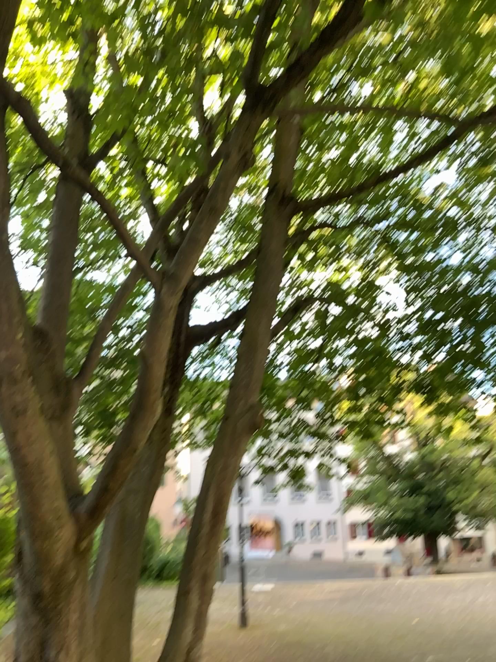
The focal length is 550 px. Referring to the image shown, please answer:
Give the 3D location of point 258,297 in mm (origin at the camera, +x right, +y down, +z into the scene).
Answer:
(82, -191, 3979)

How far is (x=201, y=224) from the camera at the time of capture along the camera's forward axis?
2773mm

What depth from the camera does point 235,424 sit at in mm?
3781

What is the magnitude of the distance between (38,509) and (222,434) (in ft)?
4.17

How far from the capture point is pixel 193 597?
3.61 m

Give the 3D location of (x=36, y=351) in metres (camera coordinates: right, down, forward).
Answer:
(-1.04, 0.14, 2.71)

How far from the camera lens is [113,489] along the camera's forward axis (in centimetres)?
309

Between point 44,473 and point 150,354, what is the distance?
82 centimetres

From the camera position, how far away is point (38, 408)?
8.87ft

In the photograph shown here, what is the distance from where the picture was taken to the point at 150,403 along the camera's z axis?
2871mm

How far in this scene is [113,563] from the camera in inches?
137

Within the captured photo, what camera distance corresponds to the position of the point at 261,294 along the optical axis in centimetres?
398

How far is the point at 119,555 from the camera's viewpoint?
11.6 feet

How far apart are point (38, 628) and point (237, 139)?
3.00m

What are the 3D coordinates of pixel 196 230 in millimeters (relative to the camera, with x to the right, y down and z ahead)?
(-255, -472, 2781)
